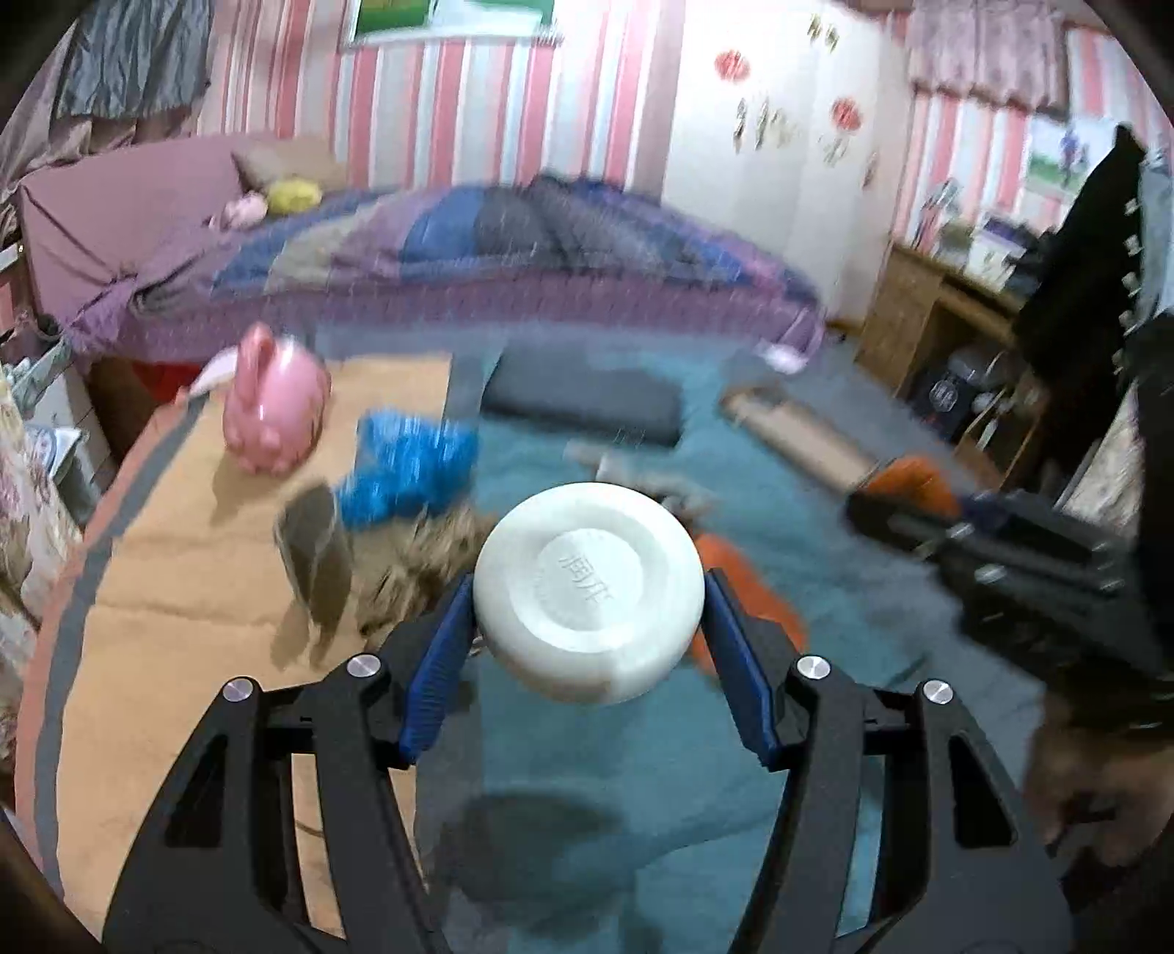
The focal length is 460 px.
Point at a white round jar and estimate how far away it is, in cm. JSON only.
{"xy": [588, 624], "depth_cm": 9.8}
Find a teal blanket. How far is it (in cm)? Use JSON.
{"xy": [661, 771], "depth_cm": 15.7}
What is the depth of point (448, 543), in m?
0.202
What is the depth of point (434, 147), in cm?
207.6
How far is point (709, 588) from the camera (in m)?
0.107
